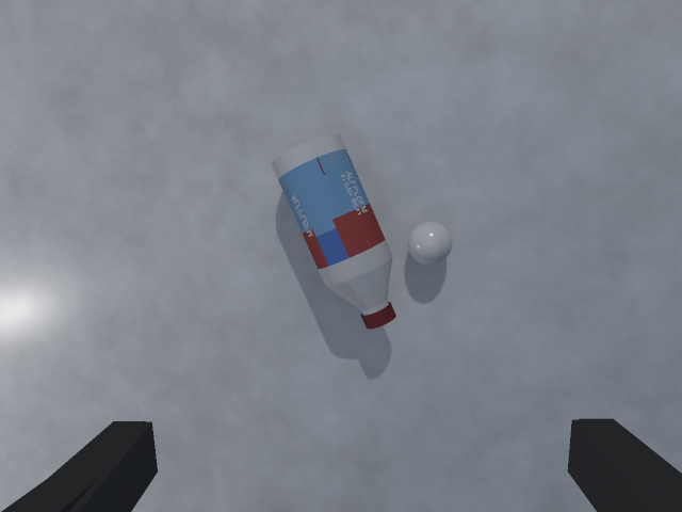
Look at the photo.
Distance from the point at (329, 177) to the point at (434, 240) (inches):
4.2 in
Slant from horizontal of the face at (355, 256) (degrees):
11°
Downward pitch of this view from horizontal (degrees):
80°
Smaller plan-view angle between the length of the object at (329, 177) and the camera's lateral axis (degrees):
66°
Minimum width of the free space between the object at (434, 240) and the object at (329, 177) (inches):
0.7 in
